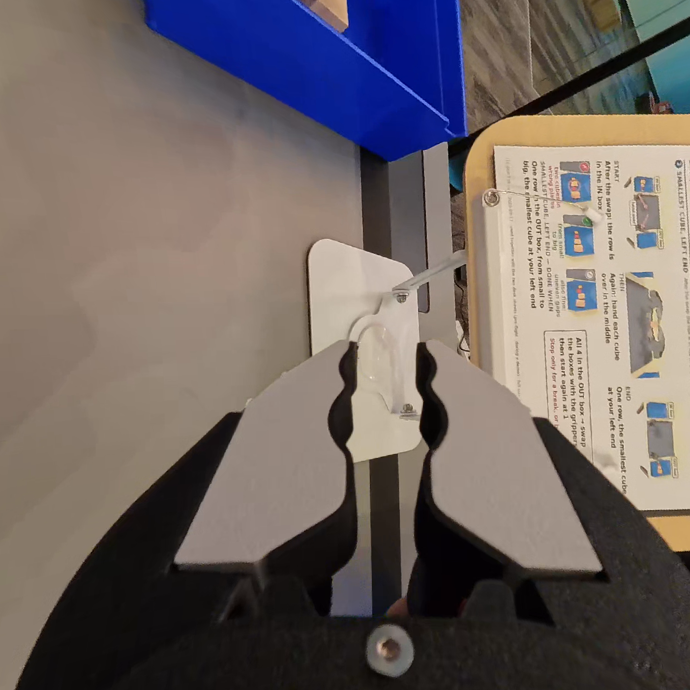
the printed instruction sheet near (655,315) range from camera (metres) = 0.285
the grey table near (119,315) distance from viewpoint (metres) = 0.287
distance from camera to the white mounting plate near (354,282) (metres) = 0.431
viewer distance to point (159,8) (metres) = 0.309
more distant: point (337,39) or point (116,580) = point (337,39)
point (530,527) range from camera (metres) = 0.063
